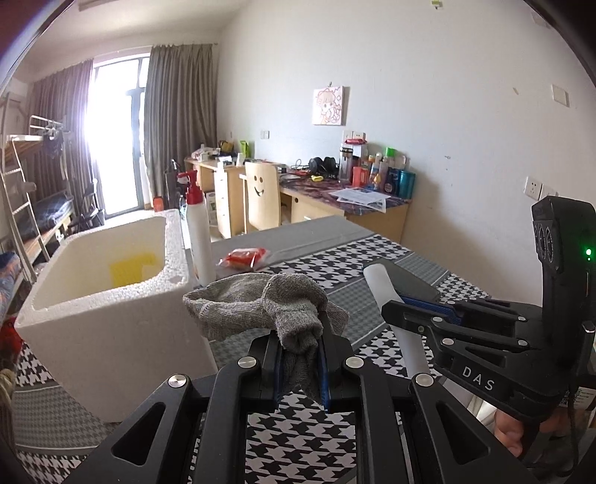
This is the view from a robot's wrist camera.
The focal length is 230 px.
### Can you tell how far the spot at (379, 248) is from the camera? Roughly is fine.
~0.56 m

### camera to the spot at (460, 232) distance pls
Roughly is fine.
~0.96 m

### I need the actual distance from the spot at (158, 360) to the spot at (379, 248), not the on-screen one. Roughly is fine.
~0.53 m

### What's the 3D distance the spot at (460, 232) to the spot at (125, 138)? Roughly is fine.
~4.14 m

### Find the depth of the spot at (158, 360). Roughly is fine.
~0.14 m

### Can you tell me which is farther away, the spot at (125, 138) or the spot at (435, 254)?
the spot at (125, 138)

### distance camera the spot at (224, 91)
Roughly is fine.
~2.60 m

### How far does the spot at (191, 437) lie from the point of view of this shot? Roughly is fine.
~0.05 m

